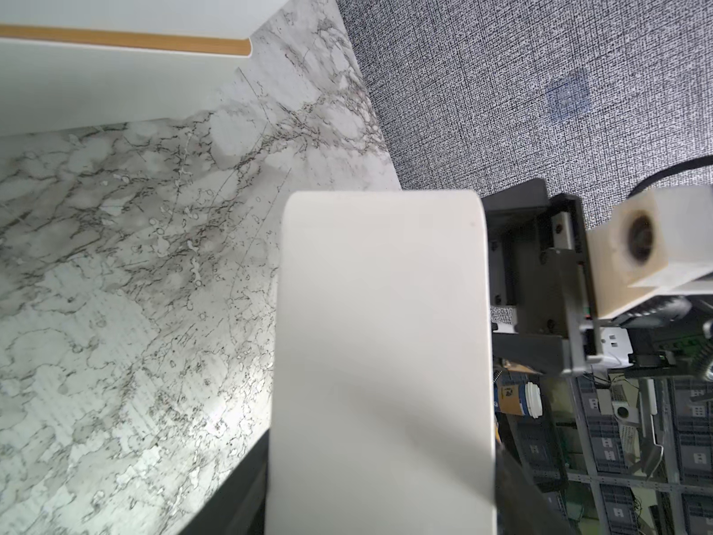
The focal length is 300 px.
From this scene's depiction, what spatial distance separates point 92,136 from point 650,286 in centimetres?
34.0

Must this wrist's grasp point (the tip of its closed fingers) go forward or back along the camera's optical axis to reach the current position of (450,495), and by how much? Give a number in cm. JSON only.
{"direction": "back", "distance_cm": 2.1}

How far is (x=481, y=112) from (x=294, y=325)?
0.666 metres

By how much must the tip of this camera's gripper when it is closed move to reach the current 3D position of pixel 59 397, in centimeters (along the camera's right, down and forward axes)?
(-17.5, 1.8, 8.4)

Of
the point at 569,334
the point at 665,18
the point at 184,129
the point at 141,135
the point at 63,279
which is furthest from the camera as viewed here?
the point at 665,18

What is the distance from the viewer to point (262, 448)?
0.286 feet

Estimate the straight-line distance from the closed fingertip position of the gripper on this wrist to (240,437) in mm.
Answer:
214

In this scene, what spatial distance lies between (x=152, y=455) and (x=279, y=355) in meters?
0.198

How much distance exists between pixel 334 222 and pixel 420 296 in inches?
1.21

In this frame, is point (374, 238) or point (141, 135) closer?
point (374, 238)

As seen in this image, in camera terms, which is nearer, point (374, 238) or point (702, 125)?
point (374, 238)

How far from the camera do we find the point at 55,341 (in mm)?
181

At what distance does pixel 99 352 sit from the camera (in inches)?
7.75

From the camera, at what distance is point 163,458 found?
21.3cm

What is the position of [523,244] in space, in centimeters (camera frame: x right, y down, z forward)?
(11.0, -1.4, 18.9)

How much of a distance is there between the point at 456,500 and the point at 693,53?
730 mm

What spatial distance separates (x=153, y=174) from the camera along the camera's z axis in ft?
0.798

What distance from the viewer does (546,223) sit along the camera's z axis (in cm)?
18.2

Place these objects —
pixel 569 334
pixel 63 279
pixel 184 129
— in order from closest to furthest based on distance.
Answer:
pixel 569 334, pixel 63 279, pixel 184 129

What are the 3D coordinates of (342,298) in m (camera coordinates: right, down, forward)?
(-0.003, 0.008, 0.082)

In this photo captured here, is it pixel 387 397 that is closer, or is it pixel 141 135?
pixel 387 397

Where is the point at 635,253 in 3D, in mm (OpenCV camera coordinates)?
(130, -6, 132)

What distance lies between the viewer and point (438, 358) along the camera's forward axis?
0.077 m

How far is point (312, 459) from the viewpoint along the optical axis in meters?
0.079

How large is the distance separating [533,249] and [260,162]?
283 mm

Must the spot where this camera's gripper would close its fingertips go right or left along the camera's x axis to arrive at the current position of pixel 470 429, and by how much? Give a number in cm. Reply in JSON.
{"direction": "right", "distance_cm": 2.4}

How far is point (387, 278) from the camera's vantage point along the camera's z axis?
0.081 metres
